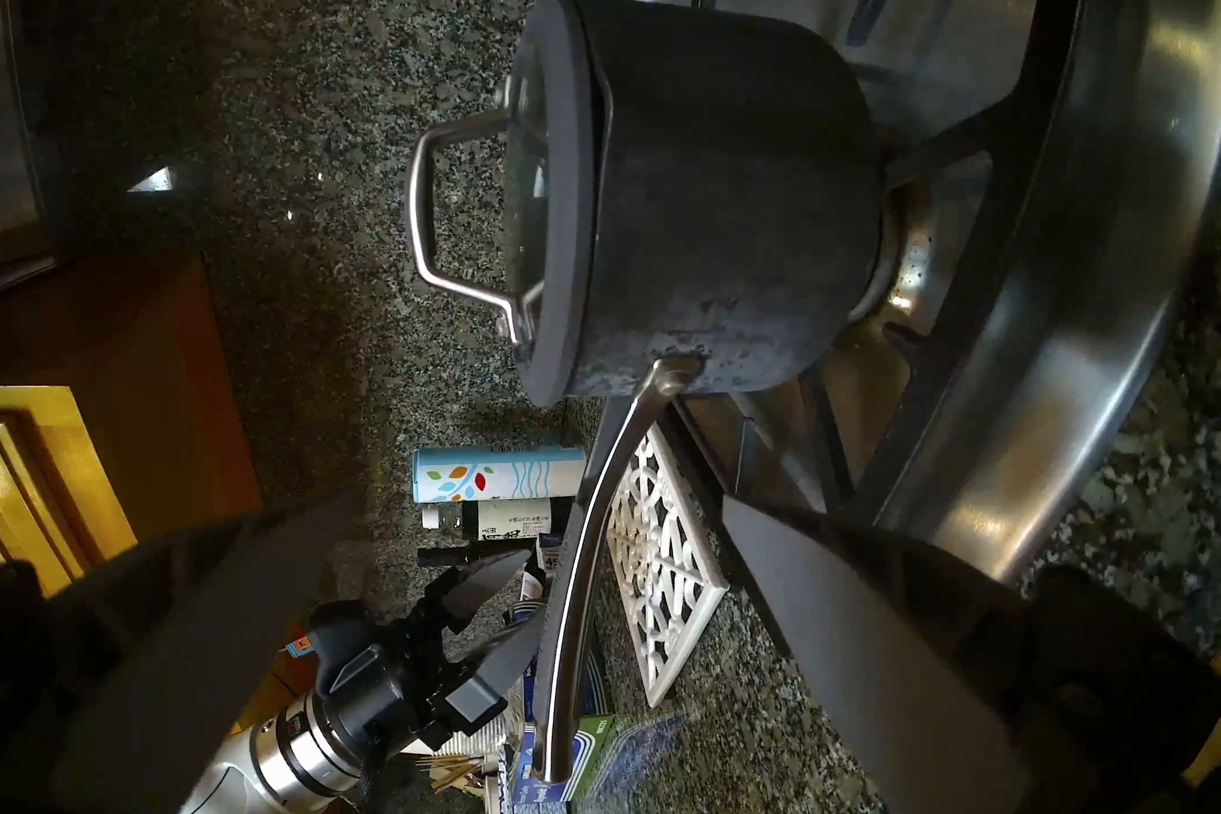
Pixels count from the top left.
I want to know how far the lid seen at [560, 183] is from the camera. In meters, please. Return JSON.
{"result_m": 0.148}
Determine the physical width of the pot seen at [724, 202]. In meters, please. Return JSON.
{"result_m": 0.160}
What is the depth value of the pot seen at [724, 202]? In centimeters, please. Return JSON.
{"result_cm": 14.8}
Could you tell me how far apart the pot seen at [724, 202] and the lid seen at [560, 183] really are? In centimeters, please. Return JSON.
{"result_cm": 4.5}
